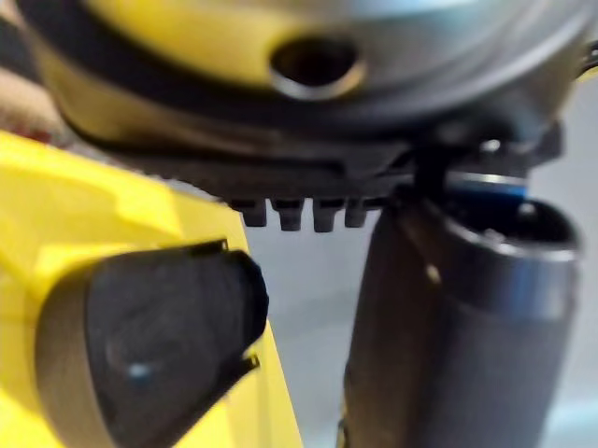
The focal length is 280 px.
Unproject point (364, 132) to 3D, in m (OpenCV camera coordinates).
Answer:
(0.009, -0.018, 0.048)

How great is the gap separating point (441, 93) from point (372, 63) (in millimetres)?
12

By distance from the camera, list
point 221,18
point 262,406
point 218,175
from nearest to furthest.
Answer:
point 221,18 → point 218,175 → point 262,406

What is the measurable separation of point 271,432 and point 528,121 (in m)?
0.440

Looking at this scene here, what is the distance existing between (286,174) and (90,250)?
23.3cm

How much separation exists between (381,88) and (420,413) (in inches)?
2.34

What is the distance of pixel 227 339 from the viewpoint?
287 mm

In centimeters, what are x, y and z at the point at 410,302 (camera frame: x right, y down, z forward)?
(1.9, 1.2, 5.4)

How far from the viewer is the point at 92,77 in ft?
0.137

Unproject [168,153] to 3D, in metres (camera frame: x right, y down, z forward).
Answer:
(-0.027, -0.017, 0.054)

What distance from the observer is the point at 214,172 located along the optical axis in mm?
60

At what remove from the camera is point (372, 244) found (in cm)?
7.2

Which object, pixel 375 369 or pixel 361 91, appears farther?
pixel 375 369

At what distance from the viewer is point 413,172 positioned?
61 mm

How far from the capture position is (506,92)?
0.044 metres

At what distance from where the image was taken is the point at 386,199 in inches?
2.99

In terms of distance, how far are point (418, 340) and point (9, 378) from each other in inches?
8.53

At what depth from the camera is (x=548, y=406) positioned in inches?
1.99

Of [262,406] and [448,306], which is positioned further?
[262,406]

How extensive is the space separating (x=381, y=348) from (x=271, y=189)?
0.162 feet

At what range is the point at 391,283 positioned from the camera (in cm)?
6.0

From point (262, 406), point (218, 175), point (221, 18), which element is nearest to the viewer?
point (221, 18)
